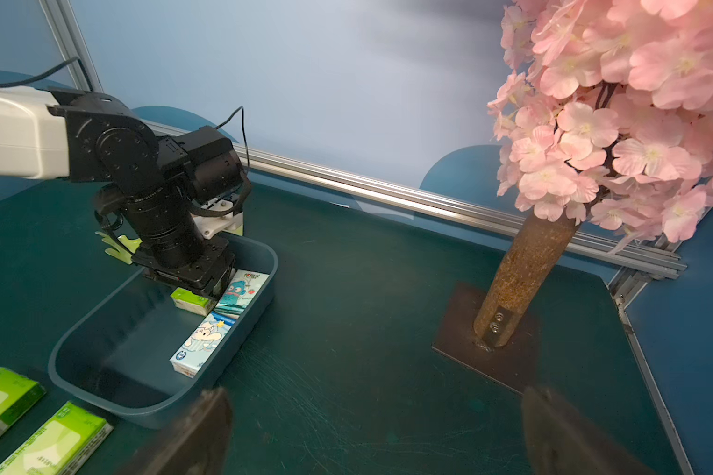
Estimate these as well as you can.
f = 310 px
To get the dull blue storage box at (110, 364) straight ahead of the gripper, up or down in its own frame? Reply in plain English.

It's down in the gripper's frame.

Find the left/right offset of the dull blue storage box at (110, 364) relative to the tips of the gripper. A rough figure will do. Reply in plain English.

It's 321 mm to the left.

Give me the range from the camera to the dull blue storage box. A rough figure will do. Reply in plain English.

385 mm.

